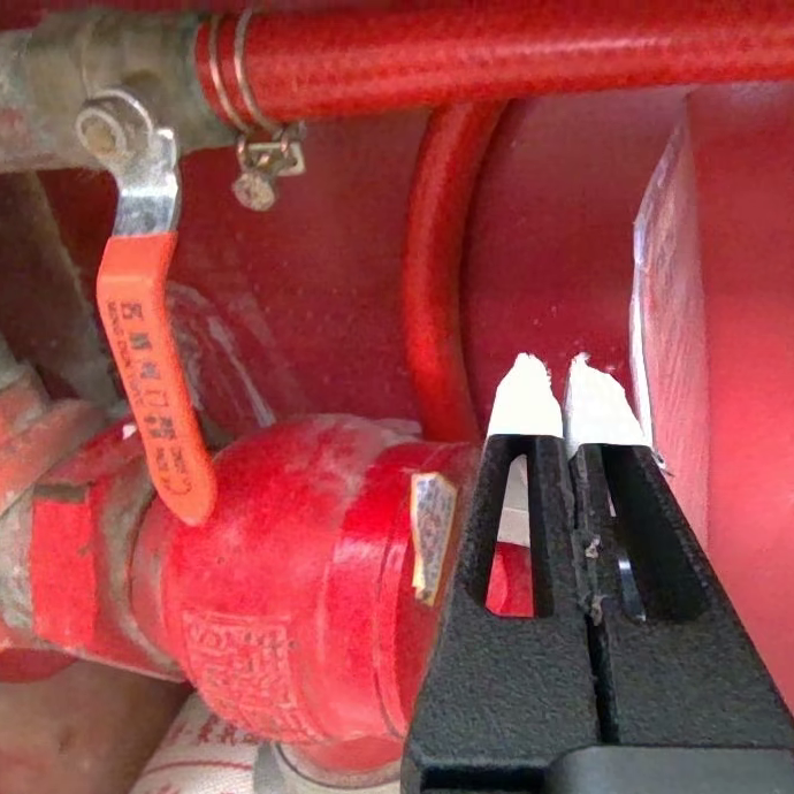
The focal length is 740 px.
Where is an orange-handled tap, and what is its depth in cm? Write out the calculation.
Location: (137, 151)
Opposite edges: (121, 89), (172, 510)
Apparent size = √((172 - 121)² + (510 - 89)²) = 424 px
True size ≈ 9.9 cm
Distance = focal length · true size / apparent size = 740 · 9.9 / 424 = 17.3 cm
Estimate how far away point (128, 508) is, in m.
0.231
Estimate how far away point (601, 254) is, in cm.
24.6
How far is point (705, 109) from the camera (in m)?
0.215
